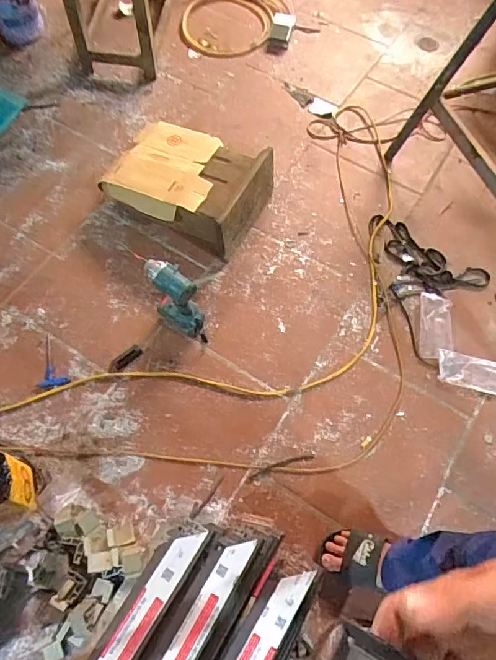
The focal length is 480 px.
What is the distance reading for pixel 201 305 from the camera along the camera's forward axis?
4.265ft

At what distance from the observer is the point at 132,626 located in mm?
820

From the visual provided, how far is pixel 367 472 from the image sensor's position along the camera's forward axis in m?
1.146

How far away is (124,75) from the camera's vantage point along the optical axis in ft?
5.300

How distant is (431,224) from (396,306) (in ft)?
1.121

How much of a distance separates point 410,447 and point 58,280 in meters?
1.027

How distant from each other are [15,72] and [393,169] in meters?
1.304

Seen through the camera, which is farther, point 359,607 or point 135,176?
point 135,176

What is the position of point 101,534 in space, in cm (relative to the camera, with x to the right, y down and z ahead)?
(-31.8, 44.6, 104.8)

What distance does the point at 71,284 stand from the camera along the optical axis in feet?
4.359

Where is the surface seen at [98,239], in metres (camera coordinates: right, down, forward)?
(-0.435, -0.262, 1.398)

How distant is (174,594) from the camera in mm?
846

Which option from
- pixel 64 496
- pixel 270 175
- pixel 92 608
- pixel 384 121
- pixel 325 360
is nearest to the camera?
pixel 92 608

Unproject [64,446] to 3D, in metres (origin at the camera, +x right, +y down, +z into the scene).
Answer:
(-0.437, 0.279, 1.148)

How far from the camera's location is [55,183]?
58.22 inches

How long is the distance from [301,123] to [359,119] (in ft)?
0.631

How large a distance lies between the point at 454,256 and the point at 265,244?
0.554 meters

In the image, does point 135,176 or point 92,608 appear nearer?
point 92,608

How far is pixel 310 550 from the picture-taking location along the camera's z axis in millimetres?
1065

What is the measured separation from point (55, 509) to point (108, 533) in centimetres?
13.5

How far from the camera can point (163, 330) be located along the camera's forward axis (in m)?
1.277

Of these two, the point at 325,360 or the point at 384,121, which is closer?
the point at 325,360

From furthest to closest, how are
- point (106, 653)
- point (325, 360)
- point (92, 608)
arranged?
point (325, 360)
point (92, 608)
point (106, 653)
